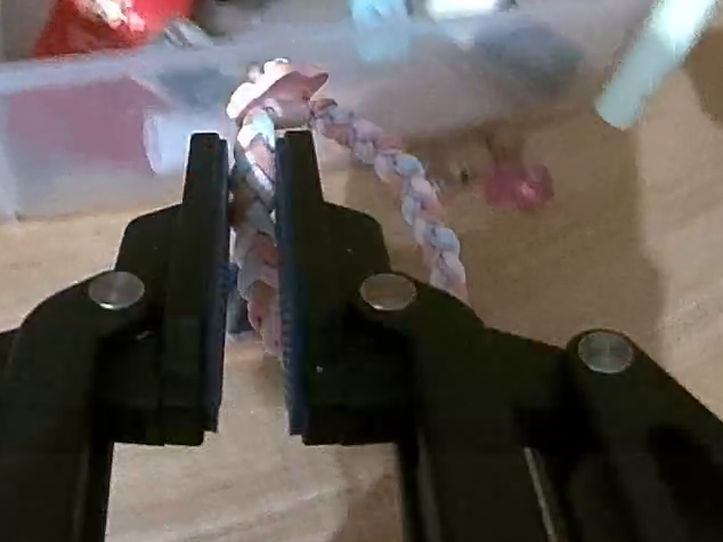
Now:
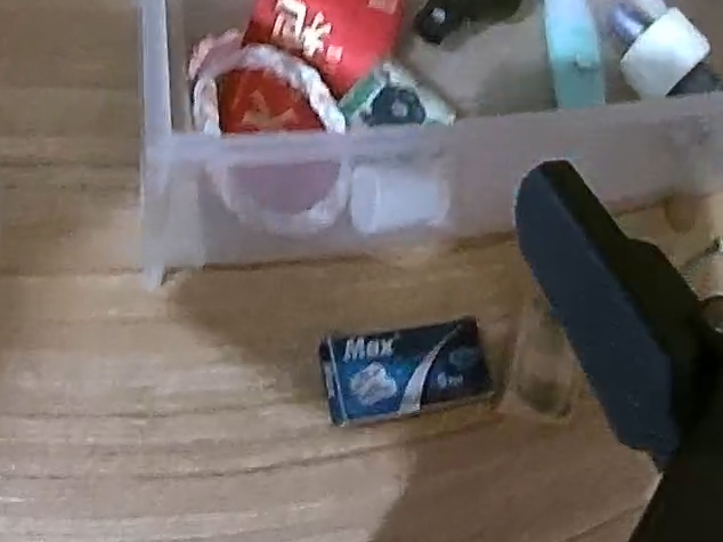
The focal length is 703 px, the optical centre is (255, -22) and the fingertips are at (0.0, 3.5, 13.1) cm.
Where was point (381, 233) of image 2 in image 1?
[171, 173]
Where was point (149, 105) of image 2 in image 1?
out of view
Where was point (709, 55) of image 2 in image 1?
out of view
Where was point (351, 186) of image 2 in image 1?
[143, 130]
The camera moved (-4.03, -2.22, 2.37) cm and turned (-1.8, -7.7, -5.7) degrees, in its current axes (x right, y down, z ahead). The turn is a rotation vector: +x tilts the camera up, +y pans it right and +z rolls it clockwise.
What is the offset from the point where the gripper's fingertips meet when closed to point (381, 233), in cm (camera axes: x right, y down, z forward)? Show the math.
In image 1: (171, 173)
Lens distortion: too large to triangulate
Depth ≈ 19.8 cm
Right of the camera ≈ 3.8 cm
Down from the camera ≈ 7.6 cm
From the fingertips = (right, down, depth) - fingertips = (3.8, 7.6, 19.8) - (0.0, 3.5, 13.1) = (3.8, 4.1, 6.7) cm
Between the fingers? no
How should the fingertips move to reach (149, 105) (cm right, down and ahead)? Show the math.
In image 1: out of view, so can't triangulate
Depth ≈ 14.9 cm
Right of the camera = (x - centre x) × depth / focal length = (149 - 255) × 14.9 / 703 = -2.2 cm
Down from the camera = (y - centre y) × depth / focal length = (105 - (-22)) × 14.9 / 703 = 2.7 cm
From the fingertips = (right, down, depth) - fingertips = (-2.2, 2.7, 14.9) - (0.0, 3.5, 13.1) = (-2.2, -0.8, 1.8) cm
Between the fingers? no
